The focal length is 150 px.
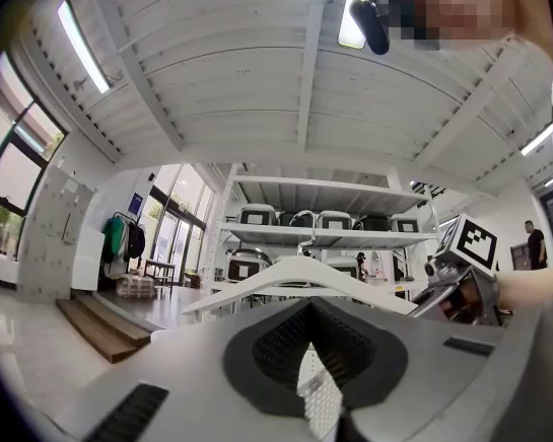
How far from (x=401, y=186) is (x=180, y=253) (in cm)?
584.2

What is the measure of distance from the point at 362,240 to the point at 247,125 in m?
1.95

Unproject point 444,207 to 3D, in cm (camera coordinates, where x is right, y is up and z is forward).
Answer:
(512.4, 47.4, 299.0)

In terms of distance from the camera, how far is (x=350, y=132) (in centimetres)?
170.5

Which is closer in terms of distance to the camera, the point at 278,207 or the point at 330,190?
the point at 330,190

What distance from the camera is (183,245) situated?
4.75 m

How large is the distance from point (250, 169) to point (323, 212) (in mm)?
4348

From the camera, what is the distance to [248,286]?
21.6 cm

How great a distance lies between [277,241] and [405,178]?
209.2 centimetres

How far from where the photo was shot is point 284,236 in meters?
1.25

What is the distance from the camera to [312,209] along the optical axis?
1.71 m

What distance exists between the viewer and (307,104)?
134.2cm

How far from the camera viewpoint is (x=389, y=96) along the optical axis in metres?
1.10

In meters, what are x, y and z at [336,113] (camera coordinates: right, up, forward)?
(0.657, 1.295, 1.497)

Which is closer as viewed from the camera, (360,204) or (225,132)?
(360,204)

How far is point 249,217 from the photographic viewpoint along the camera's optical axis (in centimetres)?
125.0

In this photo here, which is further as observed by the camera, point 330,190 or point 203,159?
point 203,159
